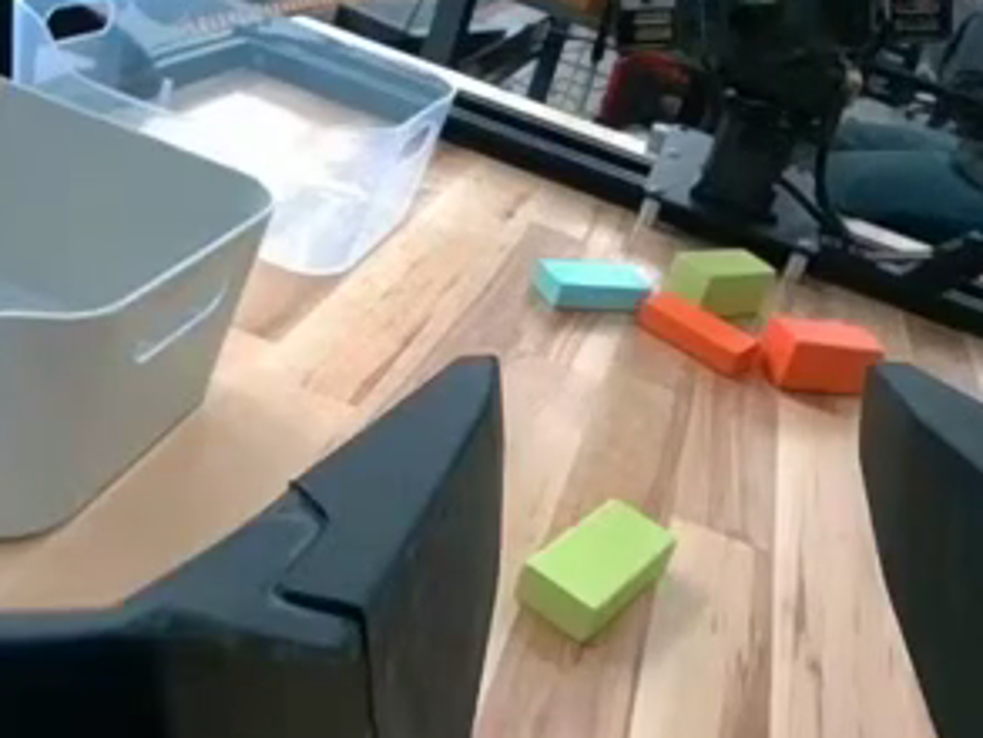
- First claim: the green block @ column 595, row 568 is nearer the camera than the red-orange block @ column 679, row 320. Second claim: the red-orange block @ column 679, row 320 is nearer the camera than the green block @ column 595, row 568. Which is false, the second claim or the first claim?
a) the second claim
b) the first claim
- a) the second claim
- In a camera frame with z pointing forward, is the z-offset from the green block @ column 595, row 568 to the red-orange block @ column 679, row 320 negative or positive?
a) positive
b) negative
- a) positive
